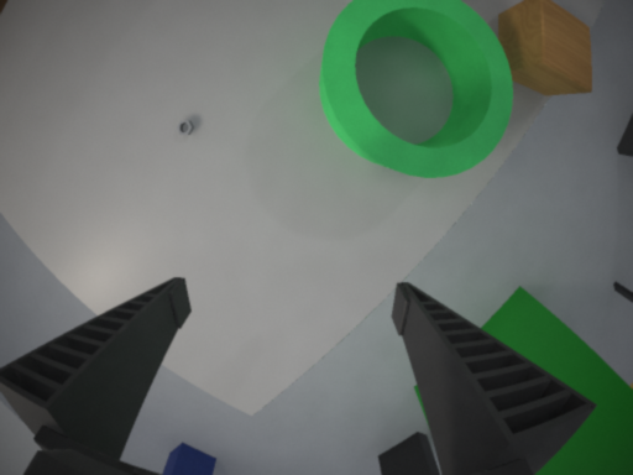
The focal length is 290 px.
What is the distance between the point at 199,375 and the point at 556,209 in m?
1.418

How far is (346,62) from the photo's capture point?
11.9 cm

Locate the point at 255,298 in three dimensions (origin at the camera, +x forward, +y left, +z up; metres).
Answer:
(0.212, 0.046, -0.046)

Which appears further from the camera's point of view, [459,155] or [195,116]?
[195,116]

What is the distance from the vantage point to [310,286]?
0.687 feet

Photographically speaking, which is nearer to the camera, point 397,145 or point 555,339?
point 397,145

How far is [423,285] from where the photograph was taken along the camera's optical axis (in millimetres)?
1071

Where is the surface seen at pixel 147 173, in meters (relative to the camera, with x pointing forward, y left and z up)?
(0.180, 0.120, 0.045)

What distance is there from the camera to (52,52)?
0.139 metres

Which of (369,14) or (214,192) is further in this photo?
(214,192)

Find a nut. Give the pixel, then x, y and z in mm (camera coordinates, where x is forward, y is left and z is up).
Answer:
[181, 128], at (168, 89, 72)

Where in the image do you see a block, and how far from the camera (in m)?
[547, 47], 0.107 m

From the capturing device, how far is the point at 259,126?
0.173m

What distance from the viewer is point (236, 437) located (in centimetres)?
138.4

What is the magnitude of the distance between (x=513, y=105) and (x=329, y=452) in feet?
6.247

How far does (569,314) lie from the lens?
1181 millimetres

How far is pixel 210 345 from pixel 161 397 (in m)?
1.522

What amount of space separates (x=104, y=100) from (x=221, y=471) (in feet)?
7.718

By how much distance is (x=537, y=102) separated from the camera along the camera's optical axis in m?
0.165
